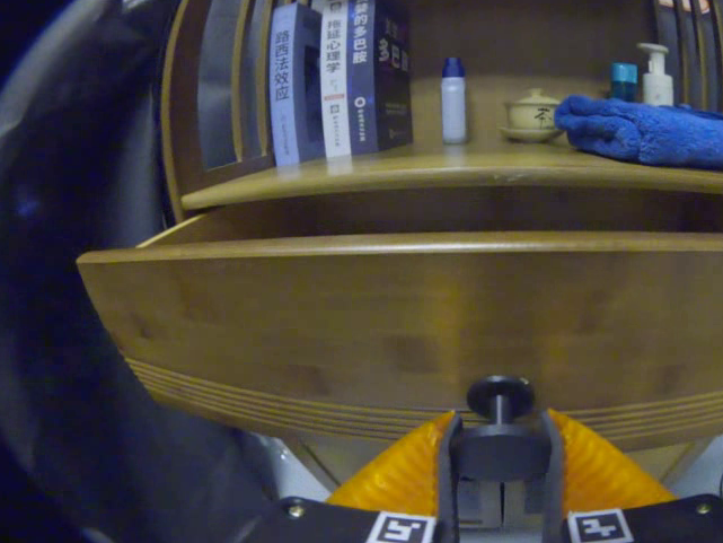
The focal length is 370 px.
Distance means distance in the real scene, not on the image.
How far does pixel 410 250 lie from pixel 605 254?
6.6 cm

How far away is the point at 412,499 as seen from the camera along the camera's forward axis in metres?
0.080

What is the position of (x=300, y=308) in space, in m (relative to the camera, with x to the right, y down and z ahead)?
(-0.026, 0.017, 0.153)

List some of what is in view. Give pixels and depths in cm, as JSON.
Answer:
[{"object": "drawer", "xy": [496, 322], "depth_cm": 12.4}, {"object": "blue towel", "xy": [666, 136], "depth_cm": 17.4}, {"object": "countertop", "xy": [496, 173], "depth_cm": 21.3}, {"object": "small bottle", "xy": [452, 101], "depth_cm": 40.9}]

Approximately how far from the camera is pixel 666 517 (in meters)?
0.041

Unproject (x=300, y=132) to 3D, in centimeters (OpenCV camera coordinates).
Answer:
(-8.7, -18.7, 42.0)

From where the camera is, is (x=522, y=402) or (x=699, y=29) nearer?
(x=522, y=402)

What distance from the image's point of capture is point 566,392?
127mm

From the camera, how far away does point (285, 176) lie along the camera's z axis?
316mm

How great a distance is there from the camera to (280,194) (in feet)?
0.919

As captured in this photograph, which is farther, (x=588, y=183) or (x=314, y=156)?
(x=314, y=156)

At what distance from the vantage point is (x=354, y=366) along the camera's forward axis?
153mm

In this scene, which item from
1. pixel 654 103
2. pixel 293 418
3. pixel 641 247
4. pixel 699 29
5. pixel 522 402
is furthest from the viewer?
pixel 654 103

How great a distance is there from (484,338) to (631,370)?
6.5cm

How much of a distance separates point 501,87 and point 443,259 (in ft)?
1.605

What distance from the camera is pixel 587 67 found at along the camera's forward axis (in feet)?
1.310

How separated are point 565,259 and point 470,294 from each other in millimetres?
35

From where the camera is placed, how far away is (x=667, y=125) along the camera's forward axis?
0.566 ft
